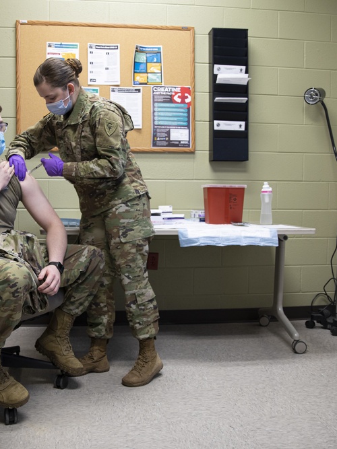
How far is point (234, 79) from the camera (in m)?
2.641
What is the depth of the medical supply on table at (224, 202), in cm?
243.6
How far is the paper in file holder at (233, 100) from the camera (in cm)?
265.8
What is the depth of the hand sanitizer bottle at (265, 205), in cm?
253.7
